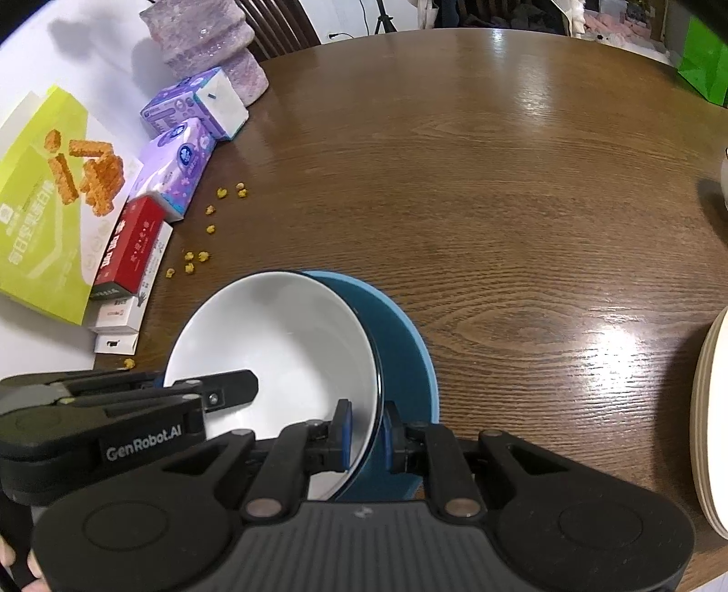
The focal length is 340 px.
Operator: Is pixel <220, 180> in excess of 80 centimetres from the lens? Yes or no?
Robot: no
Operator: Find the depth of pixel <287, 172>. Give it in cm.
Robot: roughly 33.7 centimetres
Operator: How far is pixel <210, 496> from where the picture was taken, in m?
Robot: roughly 0.056 metres
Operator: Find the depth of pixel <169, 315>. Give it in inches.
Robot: roughly 12.1 inches
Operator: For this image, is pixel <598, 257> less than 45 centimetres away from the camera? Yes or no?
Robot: yes
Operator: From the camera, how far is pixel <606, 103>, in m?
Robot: roughly 0.283 metres
